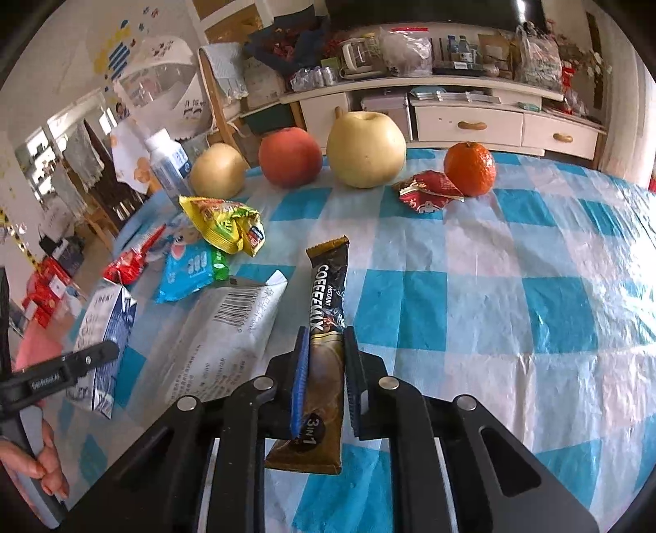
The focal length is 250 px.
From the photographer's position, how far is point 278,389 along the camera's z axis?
0.254 feet

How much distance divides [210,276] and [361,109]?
119.4 centimetres

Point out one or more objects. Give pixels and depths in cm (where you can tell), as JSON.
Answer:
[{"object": "glass kettle", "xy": [358, 55]}, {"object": "blue-checked plastic-covered tabletop", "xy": [512, 287], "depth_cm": 13.4}, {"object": "white drawer cabinet", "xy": [468, 122], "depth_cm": 90.1}]

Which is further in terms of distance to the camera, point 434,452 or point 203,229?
point 203,229

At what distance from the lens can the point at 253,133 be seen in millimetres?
1331

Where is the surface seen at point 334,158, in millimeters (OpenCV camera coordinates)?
(5, -111, 230)

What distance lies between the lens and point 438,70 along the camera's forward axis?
0.82 meters

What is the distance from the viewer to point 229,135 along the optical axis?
1144 mm

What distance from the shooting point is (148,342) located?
0.18 meters

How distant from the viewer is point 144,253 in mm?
266

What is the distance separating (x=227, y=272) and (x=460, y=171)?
217mm

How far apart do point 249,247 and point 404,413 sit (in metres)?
0.18

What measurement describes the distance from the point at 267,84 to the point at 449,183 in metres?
1.44

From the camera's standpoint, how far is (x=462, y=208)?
0.19m

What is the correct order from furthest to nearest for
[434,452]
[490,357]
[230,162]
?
[230,162], [490,357], [434,452]

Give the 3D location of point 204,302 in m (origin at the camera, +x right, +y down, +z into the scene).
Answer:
(-0.094, 0.023, 0.171)

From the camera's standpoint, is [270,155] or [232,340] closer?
[232,340]

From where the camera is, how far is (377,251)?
18.6cm
